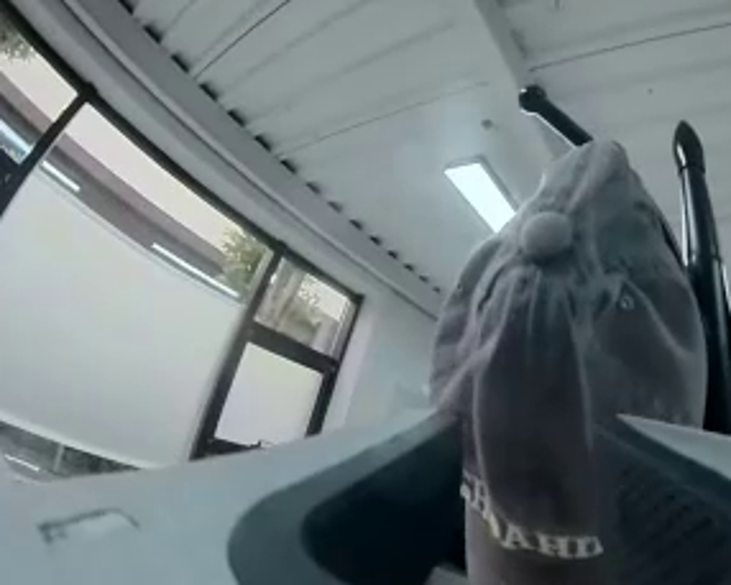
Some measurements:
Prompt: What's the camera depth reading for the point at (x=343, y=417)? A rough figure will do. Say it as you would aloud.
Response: three hundred ten centimetres

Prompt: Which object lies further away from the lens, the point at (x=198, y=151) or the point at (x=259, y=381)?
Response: the point at (x=259, y=381)

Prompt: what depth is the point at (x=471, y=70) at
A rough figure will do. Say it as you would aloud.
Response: one hundred forty centimetres

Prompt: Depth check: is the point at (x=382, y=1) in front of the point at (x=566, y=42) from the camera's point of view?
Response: nope

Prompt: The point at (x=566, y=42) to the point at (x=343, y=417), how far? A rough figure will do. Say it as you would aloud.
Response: two hundred eighty-nine centimetres

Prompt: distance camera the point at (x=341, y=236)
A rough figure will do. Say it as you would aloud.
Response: two hundred ninety-nine centimetres

